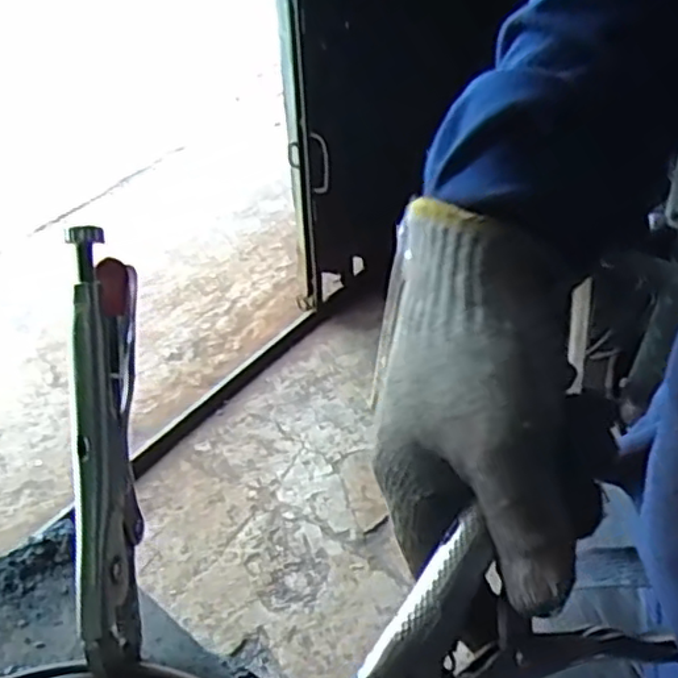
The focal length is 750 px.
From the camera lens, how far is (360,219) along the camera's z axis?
5.512 ft

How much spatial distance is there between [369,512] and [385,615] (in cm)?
19.9

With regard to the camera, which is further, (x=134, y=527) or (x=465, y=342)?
(x=134, y=527)

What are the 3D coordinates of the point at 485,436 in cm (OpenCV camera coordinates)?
(4.7, 3.2, 24.6)

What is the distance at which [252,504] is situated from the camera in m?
1.421

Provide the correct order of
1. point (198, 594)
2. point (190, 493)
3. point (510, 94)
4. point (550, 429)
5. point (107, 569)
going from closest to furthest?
point (550, 429), point (510, 94), point (107, 569), point (198, 594), point (190, 493)

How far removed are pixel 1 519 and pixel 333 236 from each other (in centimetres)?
88.6

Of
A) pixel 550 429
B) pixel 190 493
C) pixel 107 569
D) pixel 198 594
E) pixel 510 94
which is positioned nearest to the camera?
pixel 550 429

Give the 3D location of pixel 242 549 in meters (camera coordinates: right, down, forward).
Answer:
(-0.171, 0.375, 1.352)

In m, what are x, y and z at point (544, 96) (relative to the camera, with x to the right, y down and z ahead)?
(0.074, -0.088, 0.272)

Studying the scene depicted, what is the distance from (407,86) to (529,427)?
1.493 meters

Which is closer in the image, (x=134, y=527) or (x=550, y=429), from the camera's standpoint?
(x=550, y=429)

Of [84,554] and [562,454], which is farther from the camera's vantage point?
[84,554]

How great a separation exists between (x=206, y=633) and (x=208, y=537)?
7.15 inches

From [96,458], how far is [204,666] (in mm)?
110

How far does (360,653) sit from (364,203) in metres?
0.912

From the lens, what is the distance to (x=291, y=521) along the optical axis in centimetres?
138.1

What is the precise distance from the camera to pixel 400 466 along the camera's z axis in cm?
27.6

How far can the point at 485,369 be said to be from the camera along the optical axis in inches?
9.83

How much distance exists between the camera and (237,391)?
1.615 m

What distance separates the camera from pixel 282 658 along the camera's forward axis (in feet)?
3.948

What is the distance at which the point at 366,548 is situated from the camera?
1339 millimetres

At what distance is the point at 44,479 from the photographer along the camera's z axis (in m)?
1.519
